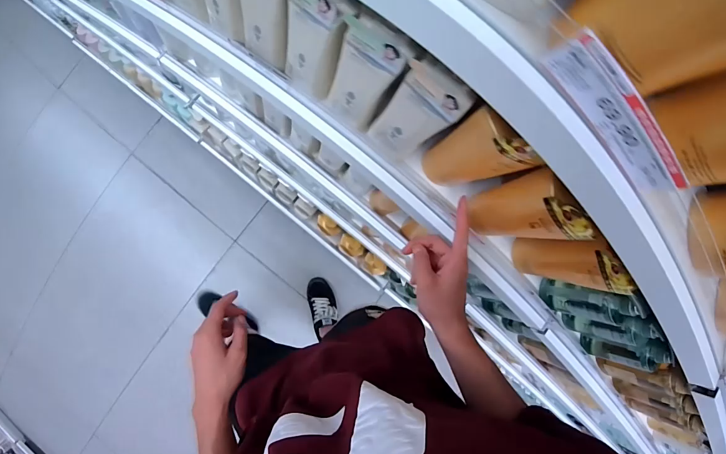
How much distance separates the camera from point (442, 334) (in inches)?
17.13

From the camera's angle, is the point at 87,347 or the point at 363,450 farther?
the point at 87,347

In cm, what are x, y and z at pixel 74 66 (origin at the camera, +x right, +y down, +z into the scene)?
(-123.8, -74.9, 122.0)

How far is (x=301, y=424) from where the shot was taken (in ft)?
1.153

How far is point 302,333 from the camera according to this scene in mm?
1468

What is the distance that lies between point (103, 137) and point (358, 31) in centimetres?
150.1

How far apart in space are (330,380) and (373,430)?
0.136m

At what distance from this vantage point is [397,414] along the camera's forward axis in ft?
0.956

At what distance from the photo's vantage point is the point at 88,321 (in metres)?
1.252

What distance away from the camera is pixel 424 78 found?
0.293m

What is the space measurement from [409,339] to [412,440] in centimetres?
32.3

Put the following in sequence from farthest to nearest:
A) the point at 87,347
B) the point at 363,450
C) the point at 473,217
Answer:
the point at 87,347 > the point at 473,217 > the point at 363,450

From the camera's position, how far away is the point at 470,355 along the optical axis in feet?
1.403

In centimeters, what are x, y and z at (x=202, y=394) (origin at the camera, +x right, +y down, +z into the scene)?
(-19.4, 20.6, 40.9)

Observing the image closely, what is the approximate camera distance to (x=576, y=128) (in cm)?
17.8

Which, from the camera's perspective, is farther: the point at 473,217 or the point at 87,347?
the point at 87,347

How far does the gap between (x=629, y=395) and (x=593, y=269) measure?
0.424 meters

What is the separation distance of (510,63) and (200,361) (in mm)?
447

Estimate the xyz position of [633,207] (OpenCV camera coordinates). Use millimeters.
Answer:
(162, -14, 185)

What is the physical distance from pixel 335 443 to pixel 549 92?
12.48 inches

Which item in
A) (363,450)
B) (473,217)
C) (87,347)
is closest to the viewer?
(363,450)

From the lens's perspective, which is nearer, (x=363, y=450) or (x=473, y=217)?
(x=363, y=450)

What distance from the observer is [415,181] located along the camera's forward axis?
47.7 cm
